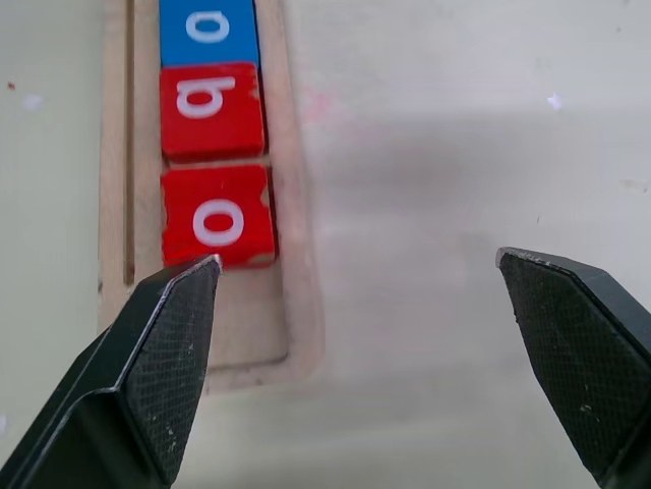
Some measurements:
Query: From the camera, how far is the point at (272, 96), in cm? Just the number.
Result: 13.5
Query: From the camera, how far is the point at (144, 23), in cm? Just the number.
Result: 13.7
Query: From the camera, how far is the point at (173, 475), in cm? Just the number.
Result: 6.8
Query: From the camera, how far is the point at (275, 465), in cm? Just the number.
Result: 10.4
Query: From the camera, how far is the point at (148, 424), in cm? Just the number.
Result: 6.1
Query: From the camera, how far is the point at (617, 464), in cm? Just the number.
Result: 6.2
